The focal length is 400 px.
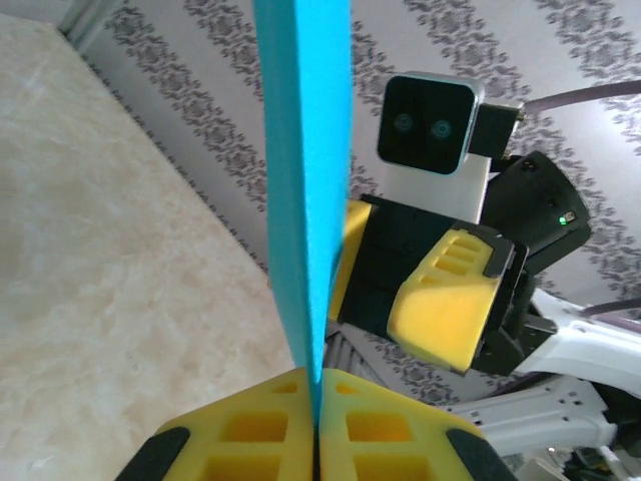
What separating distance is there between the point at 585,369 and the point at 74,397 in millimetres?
438

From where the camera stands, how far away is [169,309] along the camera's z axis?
47.4 centimetres

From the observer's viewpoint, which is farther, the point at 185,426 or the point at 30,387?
the point at 30,387

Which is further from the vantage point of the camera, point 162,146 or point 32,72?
point 162,146

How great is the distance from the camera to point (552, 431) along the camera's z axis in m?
0.424

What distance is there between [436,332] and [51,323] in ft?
1.181

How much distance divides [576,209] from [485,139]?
0.101 metres

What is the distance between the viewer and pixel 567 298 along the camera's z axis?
2.210ft

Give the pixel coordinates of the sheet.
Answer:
(301, 180)

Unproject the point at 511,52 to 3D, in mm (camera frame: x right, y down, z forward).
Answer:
(293, -284, 580)

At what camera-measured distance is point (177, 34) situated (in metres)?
0.676

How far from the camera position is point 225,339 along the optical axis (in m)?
0.521

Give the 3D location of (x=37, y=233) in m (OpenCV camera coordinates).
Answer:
(-0.279, -0.010, 0.393)

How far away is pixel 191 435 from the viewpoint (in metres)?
0.063

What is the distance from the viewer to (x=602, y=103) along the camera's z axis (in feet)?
1.915

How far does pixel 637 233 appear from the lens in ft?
2.058

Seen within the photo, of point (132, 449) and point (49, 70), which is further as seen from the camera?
point (49, 70)

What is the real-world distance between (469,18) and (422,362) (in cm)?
59.6
